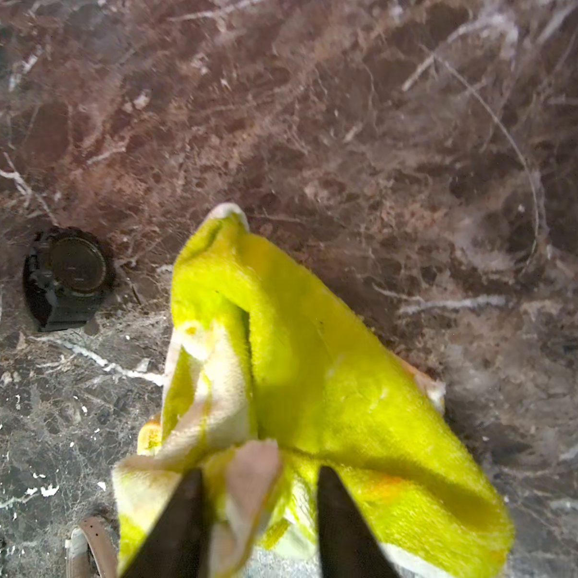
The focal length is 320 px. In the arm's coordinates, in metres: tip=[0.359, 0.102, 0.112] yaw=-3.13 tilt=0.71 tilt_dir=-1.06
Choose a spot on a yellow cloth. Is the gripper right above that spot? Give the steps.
Yellow cloth: pixel (278, 370)
Where the gripper would land: (260, 480)
Error right in the picture ≈ -0.010 m, after correcting for the viewing angle (in raw pixels, the point is right of the landing spot)
Error up in the picture ≈ 0.027 m
Picture right, in the arm's axes = (cos(yaw), sin(yaw)) = (cos(-3.13), sin(-3.13)) = (-1.000, -0.012)
Picture up, in the arm's axes = (-sin(yaw), cos(yaw)) = (0.012, -1.000)
Move = error right × picture right + error up × picture up = -0.010 × (-1.000, -0.012) + 0.027 × (0.012, -1.000) = (0.010, -0.027) m
Goal = tip + move = (0.359, 0.102) + (0.010, -0.027) = (0.369, 0.075) m
Length of the move = √(0.010² + (-0.027)²) = 0.029 m
Lined up (within 0.02 m)? 0.029 ≥ 0.02, so no
